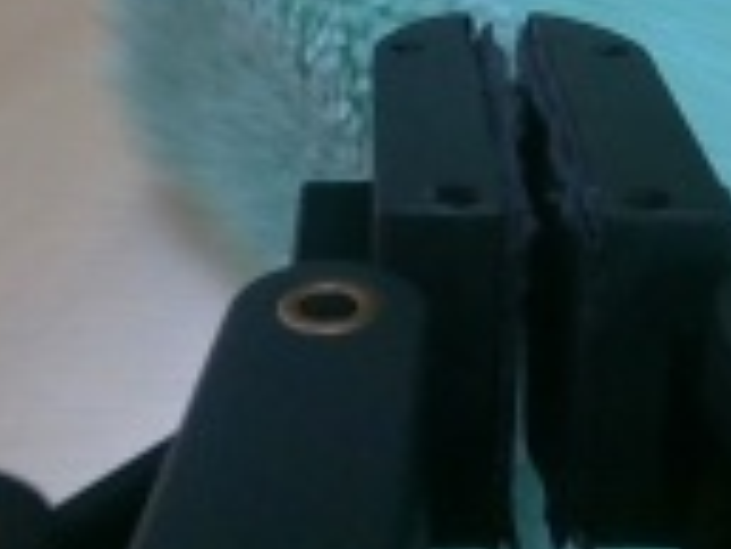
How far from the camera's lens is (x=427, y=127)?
0.311 ft

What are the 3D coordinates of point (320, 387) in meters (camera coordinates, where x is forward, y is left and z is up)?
(0.071, 0.002, -0.006)

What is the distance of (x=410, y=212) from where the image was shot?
0.084m

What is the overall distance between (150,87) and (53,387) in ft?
0.128

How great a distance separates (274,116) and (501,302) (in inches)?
2.52

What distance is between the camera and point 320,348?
0.074 metres

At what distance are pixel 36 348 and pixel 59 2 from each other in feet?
0.156

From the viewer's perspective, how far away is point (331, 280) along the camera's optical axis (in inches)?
3.19

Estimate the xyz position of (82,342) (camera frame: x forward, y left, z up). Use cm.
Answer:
(14.9, 3.3, -0.8)

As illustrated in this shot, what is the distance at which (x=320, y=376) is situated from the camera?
72 mm

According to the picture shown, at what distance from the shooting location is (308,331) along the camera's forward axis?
0.076 m

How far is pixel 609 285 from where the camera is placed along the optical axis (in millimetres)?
83

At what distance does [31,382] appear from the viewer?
14.8 centimetres

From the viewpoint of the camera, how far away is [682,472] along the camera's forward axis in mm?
86

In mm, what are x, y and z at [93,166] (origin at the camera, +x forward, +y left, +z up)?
(156, 34, 14)

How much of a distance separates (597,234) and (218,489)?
0.032m
